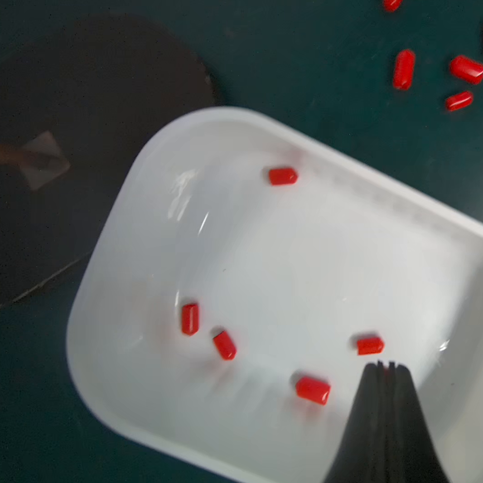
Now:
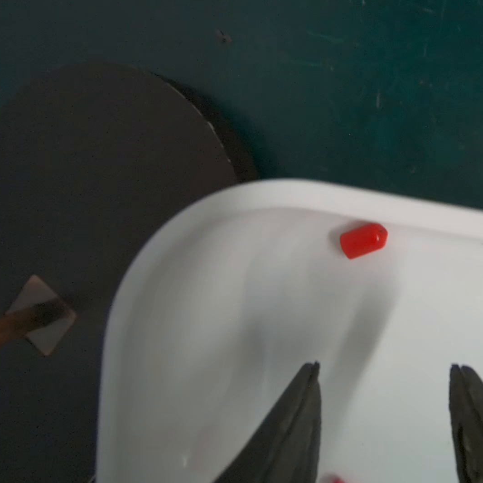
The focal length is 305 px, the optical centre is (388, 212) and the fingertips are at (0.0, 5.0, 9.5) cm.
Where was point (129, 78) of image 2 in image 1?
[163, 35]
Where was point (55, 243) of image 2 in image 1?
[72, 117]
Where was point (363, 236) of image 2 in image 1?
[283, 174]
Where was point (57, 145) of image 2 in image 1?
[95, 56]
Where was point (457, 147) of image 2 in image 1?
[351, 141]
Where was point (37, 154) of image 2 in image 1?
[77, 57]
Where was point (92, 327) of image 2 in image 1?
[79, 182]
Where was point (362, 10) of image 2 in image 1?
[316, 51]
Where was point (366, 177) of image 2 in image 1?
[303, 131]
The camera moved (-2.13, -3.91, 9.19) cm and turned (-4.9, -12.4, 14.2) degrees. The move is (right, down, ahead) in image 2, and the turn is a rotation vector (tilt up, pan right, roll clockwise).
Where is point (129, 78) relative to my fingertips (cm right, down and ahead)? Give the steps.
Match in image 1: (163, 35)
Lens distortion: small
With the camera's turn undone = (163, 35) rotated by (4.9, 12.4, -14.2) degrees = (210, 74)
Parallax in x = 210 - 129 = 81 px
Pixels from centre = 210 - 388 = -178 px
Depth = (focal length * move right - pixels from centre * move ahead) / parallax = (305 * (-2.13) - (-178) * 9.19) / 81 = (-649.65 - (-1635.82)) / 81 = 986.17 / 81 = 12.2 cm
Right of the camera ≈ -10.4 cm
Down from the camera ≈ -5.0 cm
Offset = (right, down, depth) - fingertips = (-10.4, -5.0, 12.2) - (0.0, 5.0, 9.5) = (-10.4, -10.0, 2.7) cm
Is that point where the fingertips would close? no
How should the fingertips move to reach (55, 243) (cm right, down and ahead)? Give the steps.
Match in image 1: (72, 117)
Lens distortion: small
With the camera's turn undone = (72, 117) rotated by (4.9, 12.4, -14.2) degrees = (168, 169)
Parallax in x = 168 - 55 = 113 px
Pixels from centre = 168 - 388 = -220 px
Depth = (focal length * move right - pixels from centre * move ahead) / parallax = (305 * (-2.13) - (-220) * 9.19) / 113 = (-649.65 - (-2021.8)) / 113 = 1372.15 / 113 = 12.1 cm
Right of the camera = (x - centre x) * depth / focal length = (55 - 388) * 12.1 / 305 = -13.2 cm
Down from the camera = (y - centre y) * depth / focal length = (243 - 212) * 12.1 / 305 = 1.2 cm
Offset = (right, down, depth) - fingertips = (-13.2, 1.2, 12.1) - (0.0, 5.0, 9.5) = (-13.2, -3.8, 2.6) cm
Is that point where the fingertips would close? no
